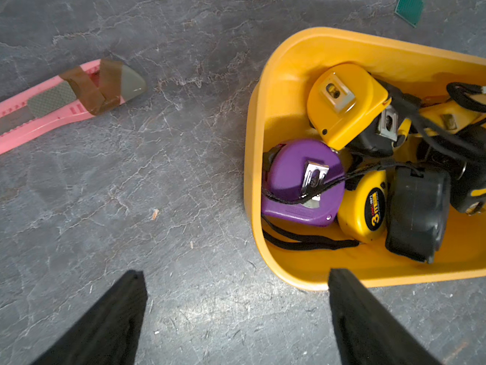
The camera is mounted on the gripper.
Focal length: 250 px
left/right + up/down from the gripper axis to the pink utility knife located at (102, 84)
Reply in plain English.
In the gripper's frame, pointing the fingers straight at the pink utility knife located at (102, 84) calls for a shift of 9.3 centimetres to the left and 4.4 centimetres up.

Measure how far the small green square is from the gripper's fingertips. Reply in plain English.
Measured at the fingertips, my distance to the small green square is 31.9 centimetres.

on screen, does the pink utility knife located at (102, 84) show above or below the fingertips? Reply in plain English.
The pink utility knife located at (102, 84) appears above the fingertips in the photo.

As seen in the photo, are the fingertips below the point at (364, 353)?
No.

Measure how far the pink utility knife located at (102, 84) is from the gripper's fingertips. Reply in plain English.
Measured at the fingertips, my distance to the pink utility knife is 15.6 centimetres.

